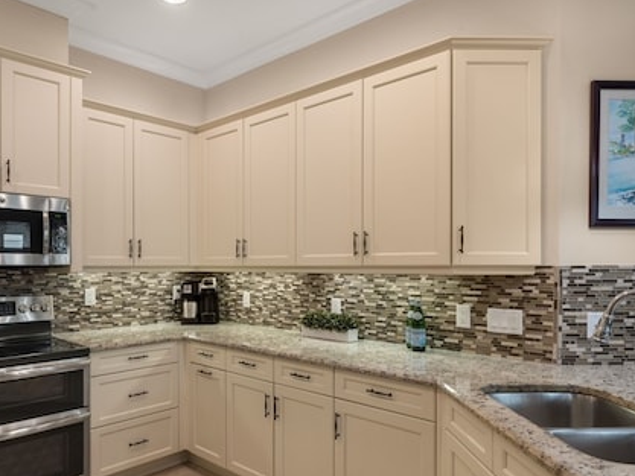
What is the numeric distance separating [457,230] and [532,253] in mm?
351

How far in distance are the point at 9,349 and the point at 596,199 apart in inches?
125

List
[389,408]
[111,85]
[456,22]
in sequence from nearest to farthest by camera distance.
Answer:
[389,408] < [456,22] < [111,85]

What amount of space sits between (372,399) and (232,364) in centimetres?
105

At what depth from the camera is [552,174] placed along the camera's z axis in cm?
229

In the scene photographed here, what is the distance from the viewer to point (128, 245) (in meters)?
3.21

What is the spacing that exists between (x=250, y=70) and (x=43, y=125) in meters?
1.64

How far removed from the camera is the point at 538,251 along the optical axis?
2.22 m

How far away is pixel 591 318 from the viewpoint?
2194 millimetres

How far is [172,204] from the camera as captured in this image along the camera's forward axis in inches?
138

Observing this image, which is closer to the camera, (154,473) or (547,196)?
(547,196)

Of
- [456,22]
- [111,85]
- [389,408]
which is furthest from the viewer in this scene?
[111,85]

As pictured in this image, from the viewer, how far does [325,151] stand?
2844 mm

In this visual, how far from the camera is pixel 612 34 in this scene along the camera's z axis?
2302 mm

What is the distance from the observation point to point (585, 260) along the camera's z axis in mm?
2235

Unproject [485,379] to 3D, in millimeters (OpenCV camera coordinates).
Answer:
(699, 599, 1939)

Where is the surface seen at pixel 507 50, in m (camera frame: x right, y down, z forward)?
(0.90, -0.88, 2.32)

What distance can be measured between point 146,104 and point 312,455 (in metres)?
2.89

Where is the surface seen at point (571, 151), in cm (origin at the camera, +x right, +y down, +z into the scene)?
(119, -40, 229)

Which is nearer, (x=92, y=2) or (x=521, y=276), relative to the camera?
(x=521, y=276)

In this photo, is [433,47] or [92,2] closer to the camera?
[433,47]

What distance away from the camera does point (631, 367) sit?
214cm

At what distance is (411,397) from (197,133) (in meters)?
2.66
